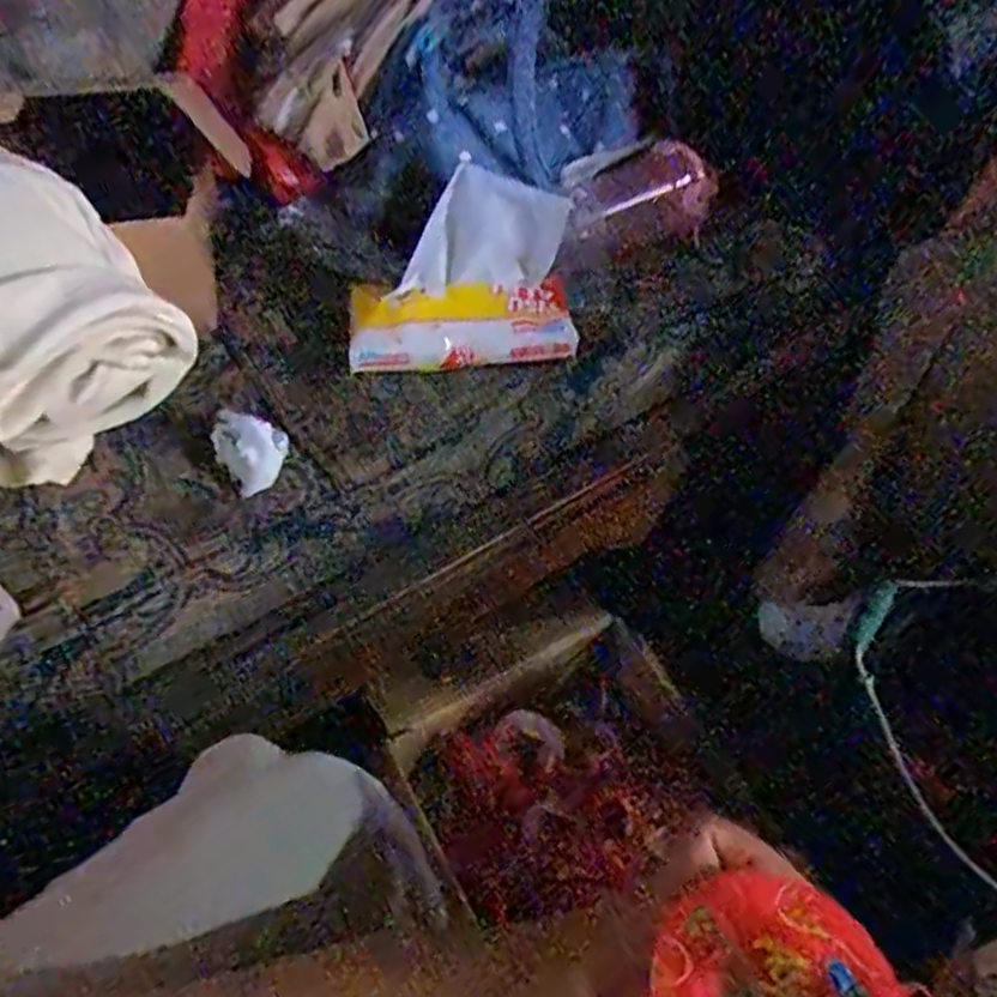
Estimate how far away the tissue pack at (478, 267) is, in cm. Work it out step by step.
Endpoints: (349, 338), (579, 338)
Physical size ~ 17.4 cm
Apparent size = 579 - 349 = 230 px
Focal length ~ 810 px
Depth = focal length * physical size / apparent size = 810 * 17.4 / 230 = 61.3 cm
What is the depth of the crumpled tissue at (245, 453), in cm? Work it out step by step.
Endpoints: (246, 413), (246, 498)
Physical size ~ 5.8 cm
Apparent size = 498 - 413 = 85 px
Depth = focal length * physical size / apparent size = 810 * 5.8 / 85 = 55.3 cm
